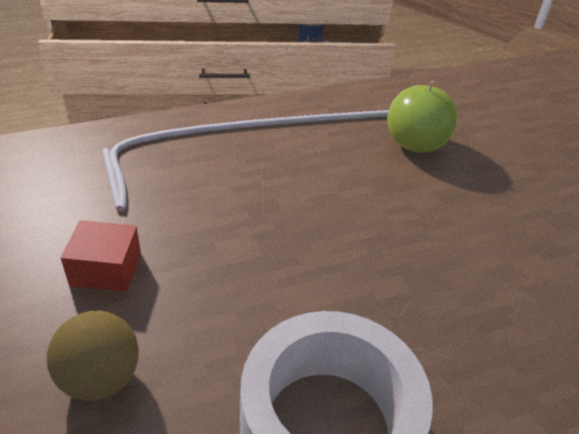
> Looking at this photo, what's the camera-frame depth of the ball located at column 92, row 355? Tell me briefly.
Close to 13 in.
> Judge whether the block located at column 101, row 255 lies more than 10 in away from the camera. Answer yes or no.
yes
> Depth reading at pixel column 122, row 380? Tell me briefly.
Around 13 in.
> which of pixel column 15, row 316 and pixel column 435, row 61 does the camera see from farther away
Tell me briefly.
Pixel column 435, row 61, I'd say.
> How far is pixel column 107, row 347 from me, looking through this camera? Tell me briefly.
Approximately 13 in.
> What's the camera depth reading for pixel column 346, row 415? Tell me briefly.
Around 14 in.
